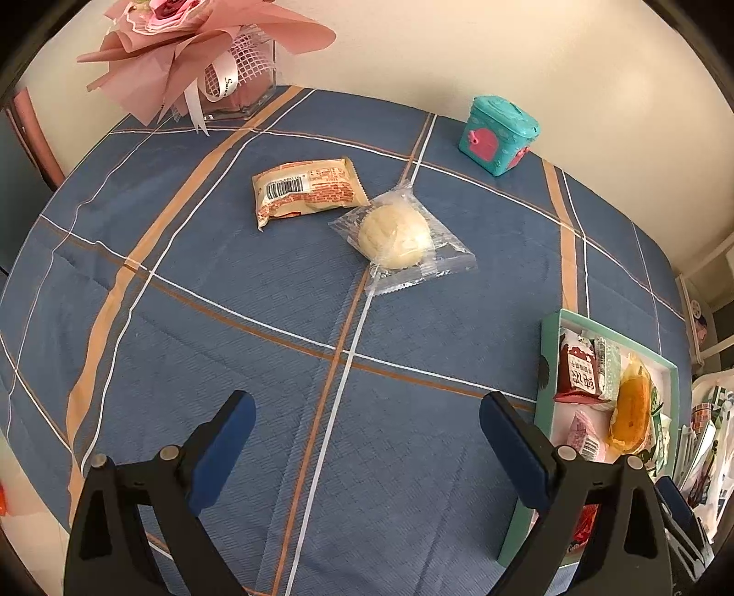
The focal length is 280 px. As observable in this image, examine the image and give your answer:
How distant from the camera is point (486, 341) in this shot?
214 mm

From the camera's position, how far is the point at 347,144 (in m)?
0.281

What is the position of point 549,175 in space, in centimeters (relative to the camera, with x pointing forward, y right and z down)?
(32.6, 28.3, -21.4)

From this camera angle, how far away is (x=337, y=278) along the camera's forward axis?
0.722 feet

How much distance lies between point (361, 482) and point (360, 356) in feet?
0.295

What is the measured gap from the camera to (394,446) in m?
0.178

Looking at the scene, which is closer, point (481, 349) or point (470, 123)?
point (481, 349)

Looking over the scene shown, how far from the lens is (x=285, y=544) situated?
0.141m

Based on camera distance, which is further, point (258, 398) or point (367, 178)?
point (367, 178)

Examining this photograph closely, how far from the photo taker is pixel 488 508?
163mm

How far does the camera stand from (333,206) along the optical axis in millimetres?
232

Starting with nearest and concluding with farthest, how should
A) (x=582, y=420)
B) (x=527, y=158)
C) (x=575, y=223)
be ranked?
(x=582, y=420) < (x=575, y=223) < (x=527, y=158)

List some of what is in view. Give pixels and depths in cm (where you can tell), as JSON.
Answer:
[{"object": "clear vase", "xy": [263, 85]}, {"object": "teal toy box", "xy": [497, 135], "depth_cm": 25.1}, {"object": "beige-orange packet", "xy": [307, 190], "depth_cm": 21.1}]

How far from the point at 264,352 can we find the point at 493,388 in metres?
0.176

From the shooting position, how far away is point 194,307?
197mm

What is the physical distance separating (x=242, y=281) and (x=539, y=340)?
0.260 metres

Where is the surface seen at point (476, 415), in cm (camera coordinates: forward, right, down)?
(19.1, 8.4, 7.6)

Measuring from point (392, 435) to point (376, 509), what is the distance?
0.055 metres
